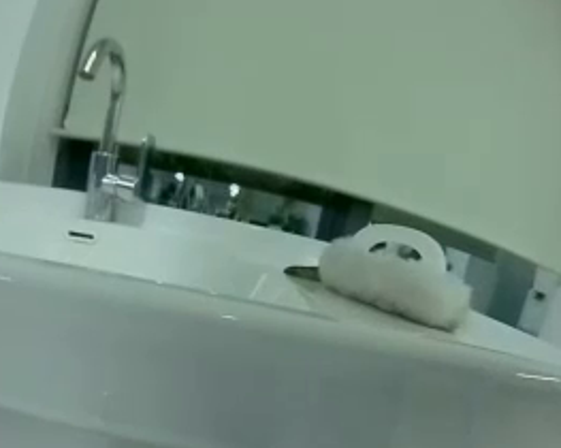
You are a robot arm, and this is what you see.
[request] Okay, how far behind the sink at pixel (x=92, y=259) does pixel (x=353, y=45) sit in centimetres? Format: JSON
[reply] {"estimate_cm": 38.8}
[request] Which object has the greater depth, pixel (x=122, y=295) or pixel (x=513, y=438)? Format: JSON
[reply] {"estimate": "pixel (x=513, y=438)"}
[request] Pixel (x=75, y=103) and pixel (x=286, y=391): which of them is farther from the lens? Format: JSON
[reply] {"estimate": "pixel (x=75, y=103)"}
